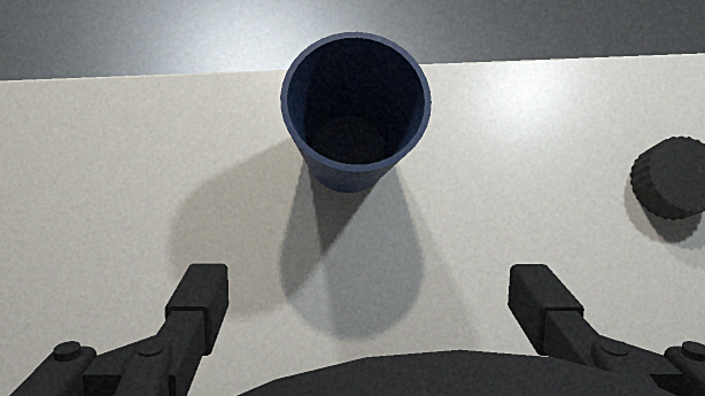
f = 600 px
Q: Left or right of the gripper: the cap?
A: right
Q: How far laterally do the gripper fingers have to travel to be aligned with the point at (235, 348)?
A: left: 5.9 cm
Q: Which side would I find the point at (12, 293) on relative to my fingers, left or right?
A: left
